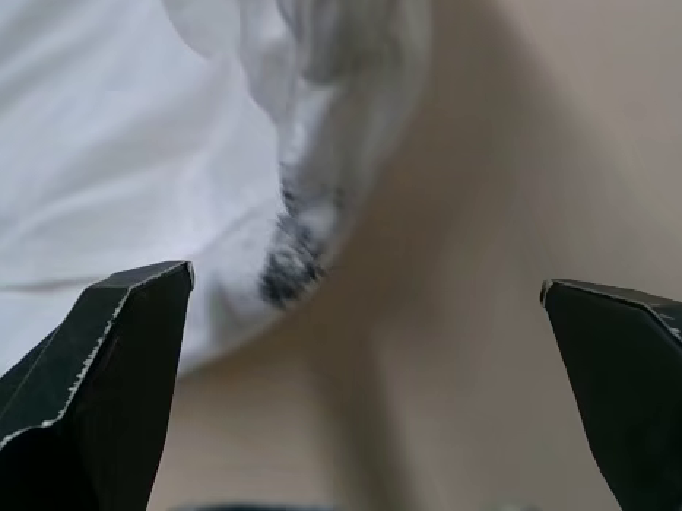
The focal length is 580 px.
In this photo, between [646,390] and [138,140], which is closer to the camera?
[646,390]

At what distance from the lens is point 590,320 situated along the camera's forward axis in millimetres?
89

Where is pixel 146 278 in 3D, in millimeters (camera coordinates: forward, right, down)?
(81, -27, 3)

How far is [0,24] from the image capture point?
0.264 m

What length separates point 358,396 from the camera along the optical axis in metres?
0.130

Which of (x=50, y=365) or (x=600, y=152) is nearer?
(x=50, y=365)

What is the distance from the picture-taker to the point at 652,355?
0.240 ft

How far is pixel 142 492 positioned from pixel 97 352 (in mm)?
22

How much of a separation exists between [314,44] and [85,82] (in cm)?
18.9

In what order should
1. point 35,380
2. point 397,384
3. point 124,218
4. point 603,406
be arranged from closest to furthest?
point 35,380
point 603,406
point 397,384
point 124,218

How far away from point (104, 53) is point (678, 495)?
24.1cm

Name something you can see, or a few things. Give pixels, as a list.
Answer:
- waistband (303, 240)

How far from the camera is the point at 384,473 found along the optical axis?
124 millimetres

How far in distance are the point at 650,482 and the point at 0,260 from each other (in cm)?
19.5

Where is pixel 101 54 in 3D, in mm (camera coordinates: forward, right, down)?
(234, -98, -82)

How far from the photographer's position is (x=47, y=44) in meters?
0.247

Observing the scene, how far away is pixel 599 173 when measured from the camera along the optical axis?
14.4cm

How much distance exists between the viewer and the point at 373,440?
12.7cm
